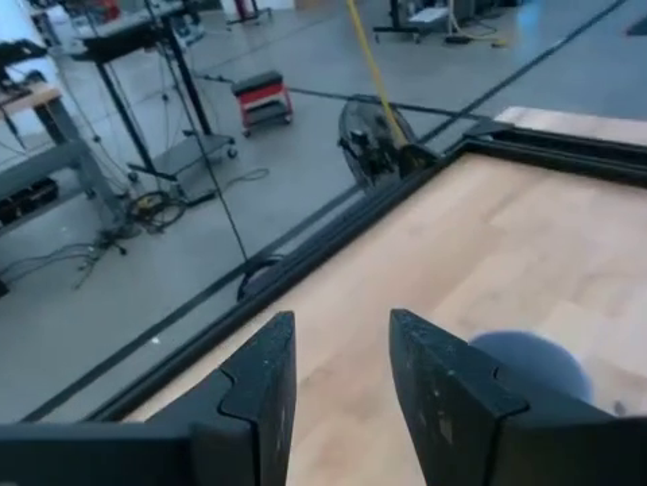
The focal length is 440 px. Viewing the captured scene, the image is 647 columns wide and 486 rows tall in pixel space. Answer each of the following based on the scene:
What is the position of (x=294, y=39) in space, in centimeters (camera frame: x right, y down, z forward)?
(-36.8, -253.1, 544.2)

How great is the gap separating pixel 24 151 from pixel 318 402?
10.183ft

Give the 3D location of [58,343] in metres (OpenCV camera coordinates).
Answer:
(-1.217, 0.461, 1.920)

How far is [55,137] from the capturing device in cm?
245.7

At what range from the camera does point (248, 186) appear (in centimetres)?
276.5

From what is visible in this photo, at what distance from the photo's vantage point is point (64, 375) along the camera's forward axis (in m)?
1.749

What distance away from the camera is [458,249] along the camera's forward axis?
0.556 meters

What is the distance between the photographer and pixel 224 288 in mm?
2016

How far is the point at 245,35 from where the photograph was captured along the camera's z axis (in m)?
5.574

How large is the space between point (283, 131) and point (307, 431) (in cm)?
317.5

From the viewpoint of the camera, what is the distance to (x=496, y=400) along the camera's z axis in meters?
0.064

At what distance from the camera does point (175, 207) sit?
274.8 cm

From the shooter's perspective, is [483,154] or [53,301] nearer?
[483,154]

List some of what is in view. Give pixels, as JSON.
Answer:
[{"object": "mug", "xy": [525, 365]}]

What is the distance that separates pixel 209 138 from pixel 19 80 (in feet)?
4.149

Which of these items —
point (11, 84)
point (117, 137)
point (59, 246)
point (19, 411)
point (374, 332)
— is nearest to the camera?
point (374, 332)

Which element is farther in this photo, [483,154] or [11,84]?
[11,84]

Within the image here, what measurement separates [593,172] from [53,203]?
9.243 feet
